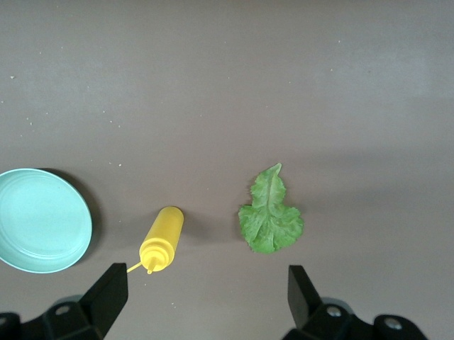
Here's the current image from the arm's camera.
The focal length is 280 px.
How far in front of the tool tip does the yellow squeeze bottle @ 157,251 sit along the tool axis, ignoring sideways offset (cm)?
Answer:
Approx. 18.9 centimetres.
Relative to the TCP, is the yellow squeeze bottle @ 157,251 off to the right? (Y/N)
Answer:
N
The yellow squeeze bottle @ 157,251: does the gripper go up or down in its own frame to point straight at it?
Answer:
Go down.
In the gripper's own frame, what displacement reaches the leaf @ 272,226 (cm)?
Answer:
You'd move 9.3 centimetres to the right, 8.1 centimetres down and 33.1 centimetres forward.
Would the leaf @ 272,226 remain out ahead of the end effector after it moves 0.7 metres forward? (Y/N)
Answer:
N
